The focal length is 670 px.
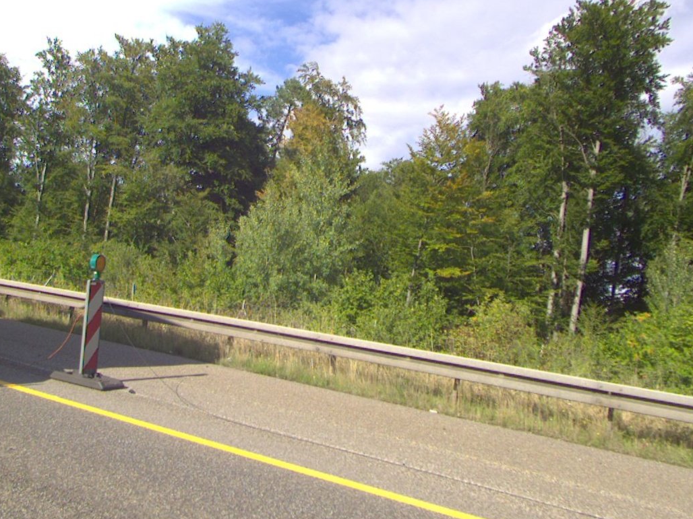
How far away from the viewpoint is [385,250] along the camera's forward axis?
55134mm

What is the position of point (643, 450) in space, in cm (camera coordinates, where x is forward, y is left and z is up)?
(851, -349, -221)

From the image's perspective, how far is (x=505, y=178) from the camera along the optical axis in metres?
61.9

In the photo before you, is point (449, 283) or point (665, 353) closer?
point (665, 353)

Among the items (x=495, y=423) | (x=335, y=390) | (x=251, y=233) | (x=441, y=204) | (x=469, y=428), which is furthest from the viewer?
(x=441, y=204)

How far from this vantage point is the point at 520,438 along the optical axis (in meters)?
8.21

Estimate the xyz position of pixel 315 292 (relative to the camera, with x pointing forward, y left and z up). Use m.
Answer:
(30.78, 1.54, -1.47)

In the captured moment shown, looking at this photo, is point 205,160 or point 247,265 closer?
point 247,265

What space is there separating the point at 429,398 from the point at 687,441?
323 cm

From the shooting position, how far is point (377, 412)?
27.9ft

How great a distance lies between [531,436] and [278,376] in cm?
377

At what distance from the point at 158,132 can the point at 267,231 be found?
3263 centimetres

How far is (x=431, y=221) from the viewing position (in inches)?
1641

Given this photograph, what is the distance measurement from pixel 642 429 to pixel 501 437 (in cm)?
268

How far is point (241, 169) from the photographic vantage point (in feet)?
201

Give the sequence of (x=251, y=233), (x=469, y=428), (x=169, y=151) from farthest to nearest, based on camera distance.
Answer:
1. (x=169, y=151)
2. (x=251, y=233)
3. (x=469, y=428)

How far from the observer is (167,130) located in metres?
56.5

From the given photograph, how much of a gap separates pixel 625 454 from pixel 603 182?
147ft

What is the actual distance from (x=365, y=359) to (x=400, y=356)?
1.76 feet

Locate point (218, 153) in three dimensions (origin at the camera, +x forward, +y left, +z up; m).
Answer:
(58.44, 11.47, 9.06)

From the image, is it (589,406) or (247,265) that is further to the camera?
(247,265)

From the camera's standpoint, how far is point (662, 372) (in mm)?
17915

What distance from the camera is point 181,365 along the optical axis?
994 centimetres
